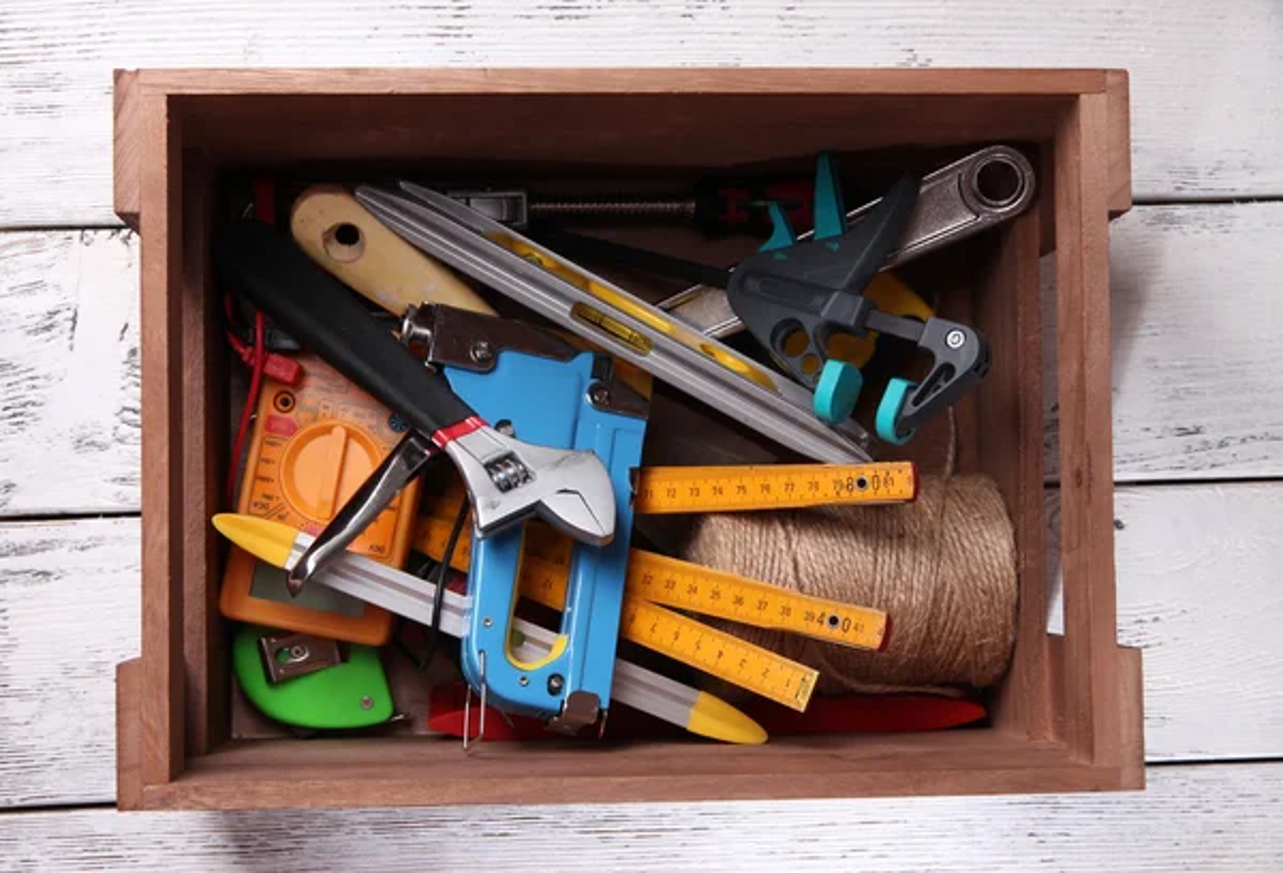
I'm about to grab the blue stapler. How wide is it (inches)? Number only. 2.6
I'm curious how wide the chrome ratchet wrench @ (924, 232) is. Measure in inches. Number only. 1.1
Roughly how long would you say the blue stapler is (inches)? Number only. 6.5
